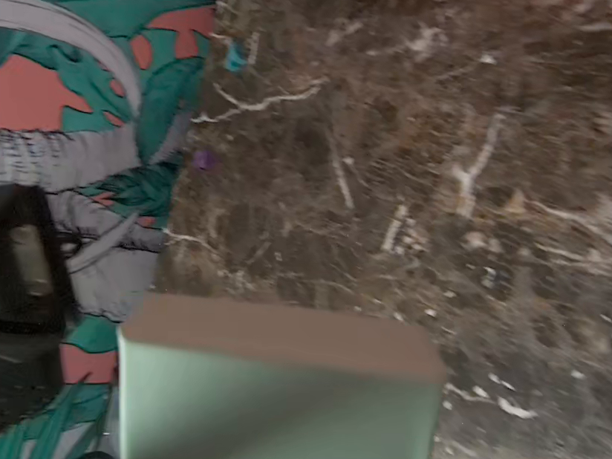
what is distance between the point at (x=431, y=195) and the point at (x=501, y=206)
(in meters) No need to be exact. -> 0.05 m.
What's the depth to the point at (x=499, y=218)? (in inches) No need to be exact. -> 14 in.
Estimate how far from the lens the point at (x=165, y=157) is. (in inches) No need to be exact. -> 30 in.
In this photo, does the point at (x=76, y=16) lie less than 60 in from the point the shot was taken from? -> Yes.
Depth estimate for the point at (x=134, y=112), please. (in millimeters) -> 707 mm.
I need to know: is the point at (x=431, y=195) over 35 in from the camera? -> No.
